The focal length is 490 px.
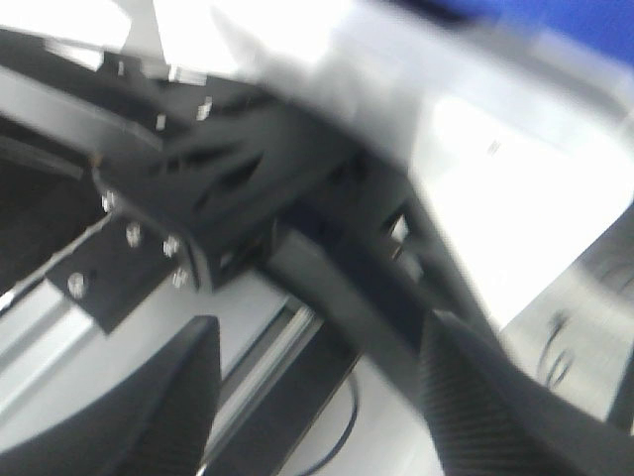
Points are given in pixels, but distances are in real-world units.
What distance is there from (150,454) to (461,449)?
0.057 meters

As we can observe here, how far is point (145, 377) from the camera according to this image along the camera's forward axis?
0.086 metres

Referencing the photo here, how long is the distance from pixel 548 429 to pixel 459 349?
26 millimetres

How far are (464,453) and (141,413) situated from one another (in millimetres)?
59

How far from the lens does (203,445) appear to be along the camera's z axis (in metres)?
0.109

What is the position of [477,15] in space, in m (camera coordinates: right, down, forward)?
(0.043, -0.054, 0.133)

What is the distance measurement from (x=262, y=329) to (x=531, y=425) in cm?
36.2

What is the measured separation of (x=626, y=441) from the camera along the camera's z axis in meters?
0.069

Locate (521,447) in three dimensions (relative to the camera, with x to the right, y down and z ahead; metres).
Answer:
(0.029, 0.032, 0.070)

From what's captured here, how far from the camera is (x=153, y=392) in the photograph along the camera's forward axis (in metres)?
0.082

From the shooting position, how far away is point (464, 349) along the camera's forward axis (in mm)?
97

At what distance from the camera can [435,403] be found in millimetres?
109

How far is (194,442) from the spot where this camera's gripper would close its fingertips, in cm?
3.4

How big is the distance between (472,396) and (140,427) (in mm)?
56

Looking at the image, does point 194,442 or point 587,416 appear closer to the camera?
point 587,416

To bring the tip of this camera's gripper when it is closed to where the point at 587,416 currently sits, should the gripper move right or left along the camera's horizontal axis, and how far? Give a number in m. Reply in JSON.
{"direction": "right", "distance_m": 0.041}

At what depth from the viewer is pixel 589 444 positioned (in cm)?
6.8

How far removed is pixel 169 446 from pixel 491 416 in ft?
0.179

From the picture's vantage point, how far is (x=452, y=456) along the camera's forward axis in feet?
0.329

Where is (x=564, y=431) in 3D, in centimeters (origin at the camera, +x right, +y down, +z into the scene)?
(3.5, 3.0, 7.1)

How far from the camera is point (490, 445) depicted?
8.1 cm

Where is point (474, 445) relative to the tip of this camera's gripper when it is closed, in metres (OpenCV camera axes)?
(0.028, 0.009, -0.031)
